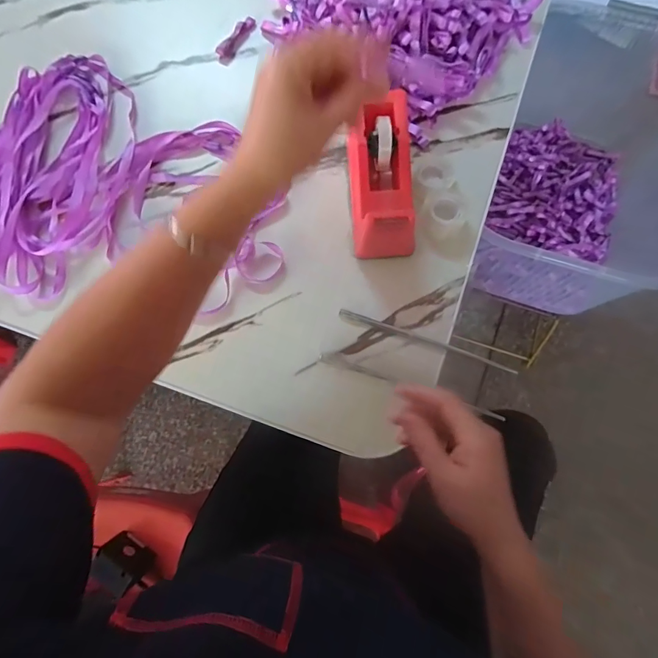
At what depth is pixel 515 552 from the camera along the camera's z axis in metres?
0.278

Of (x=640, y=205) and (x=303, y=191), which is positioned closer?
(x=303, y=191)

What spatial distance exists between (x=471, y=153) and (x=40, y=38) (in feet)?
1.833

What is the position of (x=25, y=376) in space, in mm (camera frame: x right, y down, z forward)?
(-186, 29, 247)

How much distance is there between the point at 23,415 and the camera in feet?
0.809

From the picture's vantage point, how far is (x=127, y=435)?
1106 mm

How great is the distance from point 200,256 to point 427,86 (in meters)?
0.341

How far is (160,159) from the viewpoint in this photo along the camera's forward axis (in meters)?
0.456

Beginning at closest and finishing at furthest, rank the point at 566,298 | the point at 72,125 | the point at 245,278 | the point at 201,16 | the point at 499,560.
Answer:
the point at 499,560, the point at 245,278, the point at 72,125, the point at 201,16, the point at 566,298

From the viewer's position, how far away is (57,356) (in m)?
0.251

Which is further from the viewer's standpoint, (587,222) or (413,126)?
(587,222)

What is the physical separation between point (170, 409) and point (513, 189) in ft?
3.309

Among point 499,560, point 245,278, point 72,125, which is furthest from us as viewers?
point 72,125

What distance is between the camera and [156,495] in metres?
0.792

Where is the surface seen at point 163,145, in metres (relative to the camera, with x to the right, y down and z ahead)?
(-0.188, -0.209, 0.459)

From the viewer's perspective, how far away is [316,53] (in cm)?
24.9

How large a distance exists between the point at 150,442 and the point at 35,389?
95.0 cm

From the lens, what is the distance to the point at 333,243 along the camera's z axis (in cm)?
43.3

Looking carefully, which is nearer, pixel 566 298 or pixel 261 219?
pixel 261 219

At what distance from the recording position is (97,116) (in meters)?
0.472

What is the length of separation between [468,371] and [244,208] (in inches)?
40.13

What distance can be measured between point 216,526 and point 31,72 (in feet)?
1.949

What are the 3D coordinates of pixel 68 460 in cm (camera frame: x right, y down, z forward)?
(-15.4, 7.8, 23.9)
